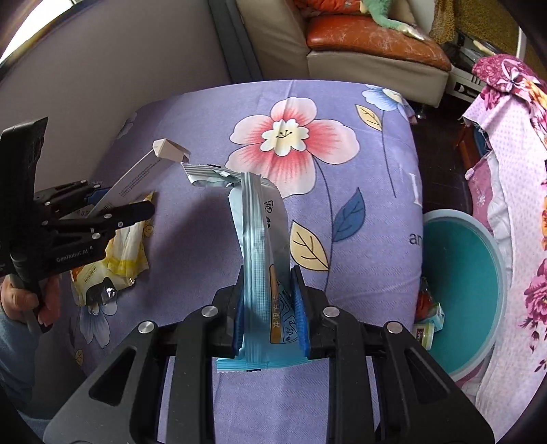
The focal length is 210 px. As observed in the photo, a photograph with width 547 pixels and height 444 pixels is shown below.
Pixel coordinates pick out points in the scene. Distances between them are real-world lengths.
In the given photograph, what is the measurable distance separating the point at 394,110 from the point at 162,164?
29.7 centimetres

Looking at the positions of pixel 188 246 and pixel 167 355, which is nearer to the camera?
pixel 167 355

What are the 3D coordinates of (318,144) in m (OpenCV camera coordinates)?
(0.057, -0.089, 0.233)

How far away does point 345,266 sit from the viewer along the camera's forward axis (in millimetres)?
173

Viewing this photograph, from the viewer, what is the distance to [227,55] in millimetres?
720

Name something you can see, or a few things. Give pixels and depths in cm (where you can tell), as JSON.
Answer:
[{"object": "yellow-and-white wrapper", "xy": [130, 249], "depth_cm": 21.5}, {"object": "sofa", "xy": [359, 44]}, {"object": "light blue snack wrapper", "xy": [256, 239], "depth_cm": 10.1}, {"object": "teal bin", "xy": [462, 283]}, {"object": "orange packet", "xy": [85, 277]}]

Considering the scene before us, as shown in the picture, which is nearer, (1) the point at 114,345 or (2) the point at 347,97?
(1) the point at 114,345

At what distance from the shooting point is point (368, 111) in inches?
9.41

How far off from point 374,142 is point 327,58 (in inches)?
28.57

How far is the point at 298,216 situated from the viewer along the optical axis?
203 millimetres

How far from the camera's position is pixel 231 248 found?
207 mm

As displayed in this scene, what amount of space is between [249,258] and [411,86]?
1007mm

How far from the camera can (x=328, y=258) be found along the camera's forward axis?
0.180 m

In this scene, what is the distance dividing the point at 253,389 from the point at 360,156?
0.865 ft

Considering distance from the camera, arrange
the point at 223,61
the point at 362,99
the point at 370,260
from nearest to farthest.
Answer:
the point at 370,260, the point at 362,99, the point at 223,61

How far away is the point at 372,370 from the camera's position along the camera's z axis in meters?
0.110

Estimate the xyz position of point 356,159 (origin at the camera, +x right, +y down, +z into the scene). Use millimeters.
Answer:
(96, -68, 214)

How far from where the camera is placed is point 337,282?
0.557 feet
